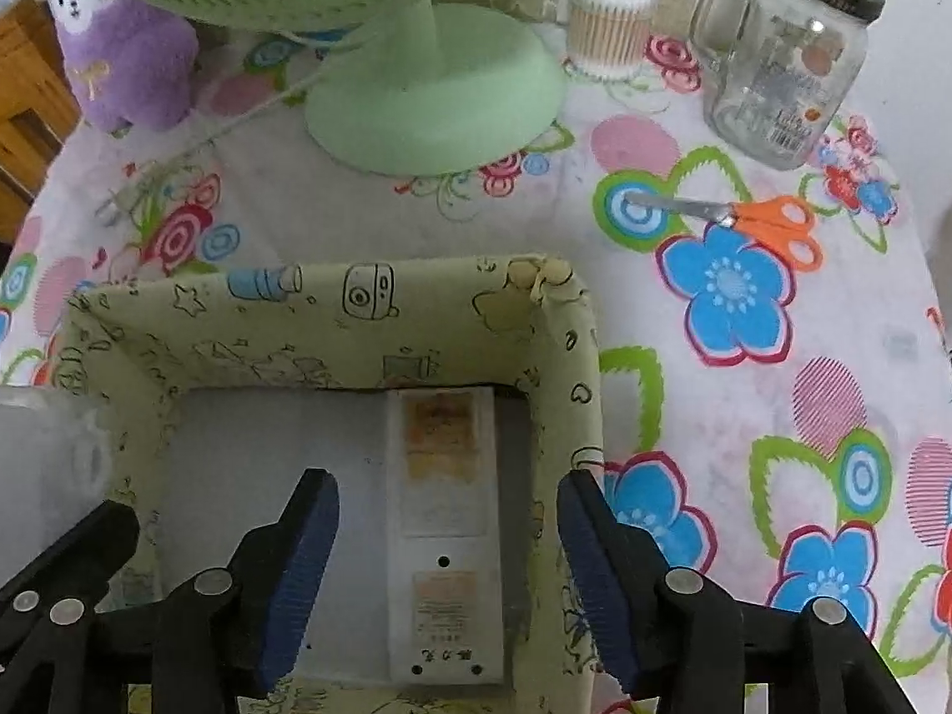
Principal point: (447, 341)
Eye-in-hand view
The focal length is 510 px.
Question: Using the camera axes x right, y down, z forward, what are the x, y, z coordinates of the white remote control in cm?
Answer: 0.0, 6.9, 18.8

